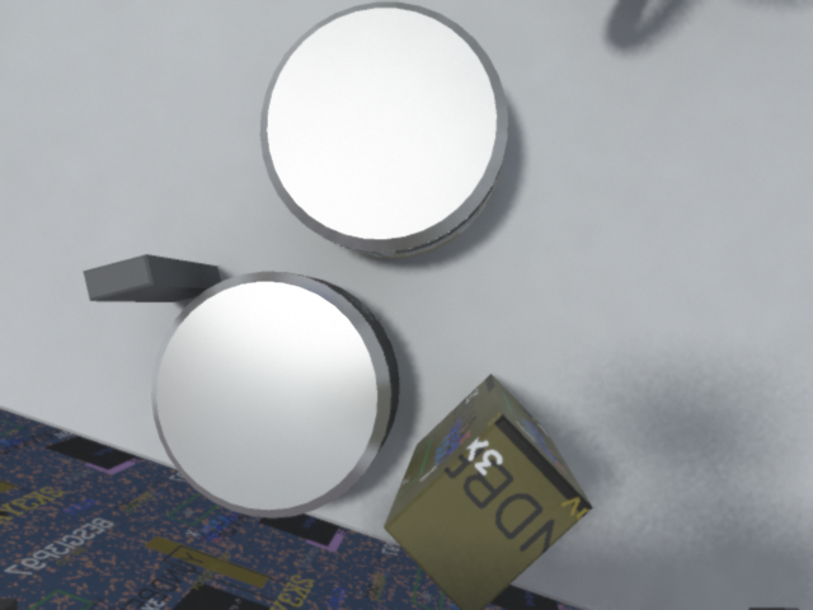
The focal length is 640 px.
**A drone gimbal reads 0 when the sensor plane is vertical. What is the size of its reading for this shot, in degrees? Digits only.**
84

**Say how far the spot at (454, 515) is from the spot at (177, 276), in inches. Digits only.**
5

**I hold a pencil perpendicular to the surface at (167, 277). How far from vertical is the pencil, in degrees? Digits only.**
90

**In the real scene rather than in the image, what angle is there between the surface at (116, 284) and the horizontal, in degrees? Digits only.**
1

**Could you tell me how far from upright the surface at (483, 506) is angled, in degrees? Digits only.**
90

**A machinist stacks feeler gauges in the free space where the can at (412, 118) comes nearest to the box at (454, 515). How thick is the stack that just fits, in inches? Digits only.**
2

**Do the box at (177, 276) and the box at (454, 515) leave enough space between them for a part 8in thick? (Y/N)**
N

